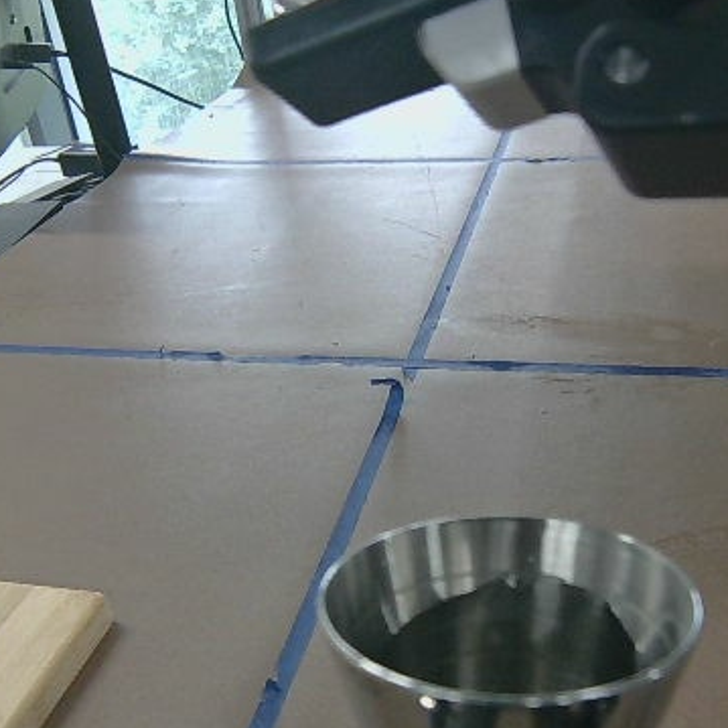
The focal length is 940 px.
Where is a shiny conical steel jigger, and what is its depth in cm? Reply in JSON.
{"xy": [516, 649], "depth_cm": 16.0}
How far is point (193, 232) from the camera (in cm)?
82.8
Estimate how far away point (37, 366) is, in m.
0.641
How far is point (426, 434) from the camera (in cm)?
53.6
